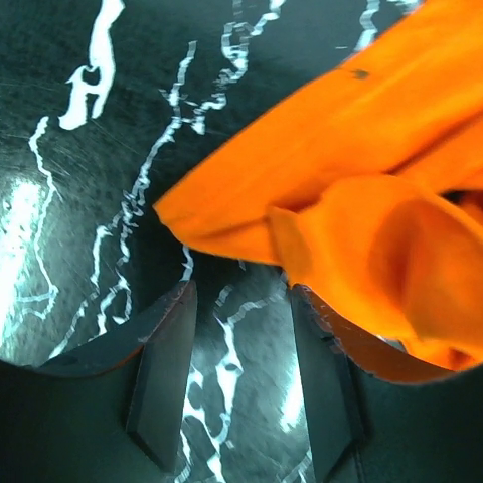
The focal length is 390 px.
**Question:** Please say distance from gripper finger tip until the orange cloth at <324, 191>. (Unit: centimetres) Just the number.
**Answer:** 5.3

